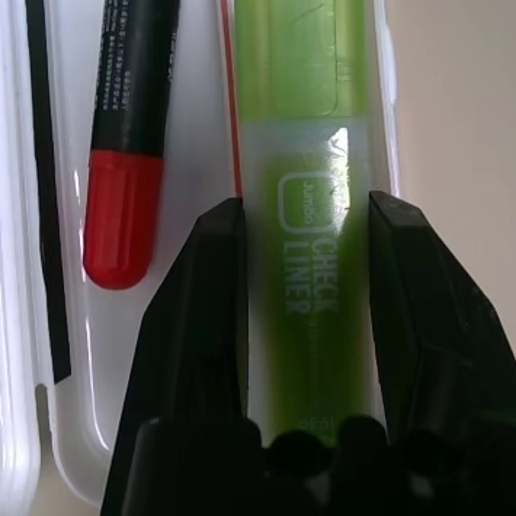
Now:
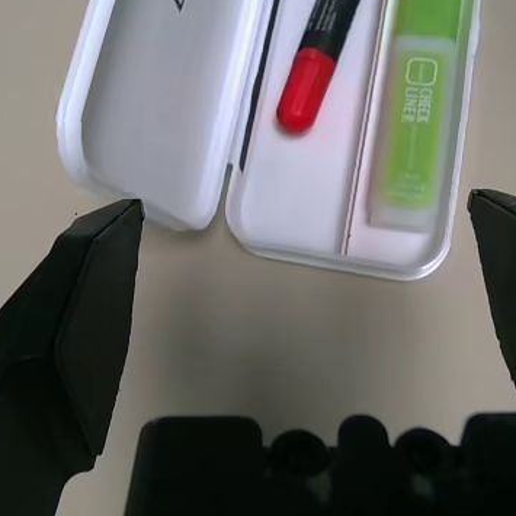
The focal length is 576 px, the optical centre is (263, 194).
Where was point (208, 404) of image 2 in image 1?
out of view
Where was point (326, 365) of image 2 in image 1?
out of view
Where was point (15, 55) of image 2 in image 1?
out of view
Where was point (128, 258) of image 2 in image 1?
on the gripper
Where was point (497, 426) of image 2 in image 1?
on the gripper
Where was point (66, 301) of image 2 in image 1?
on the gripper
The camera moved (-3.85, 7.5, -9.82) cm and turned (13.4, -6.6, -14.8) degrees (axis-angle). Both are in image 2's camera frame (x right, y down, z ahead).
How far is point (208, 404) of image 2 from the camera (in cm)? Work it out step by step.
Same point in image 1: out of view, so can't triangulate
Depth ≈ 21.3 cm
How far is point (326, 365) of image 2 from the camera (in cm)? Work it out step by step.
Same point in image 1: out of view, so can't triangulate
Depth ≈ 21.0 cm
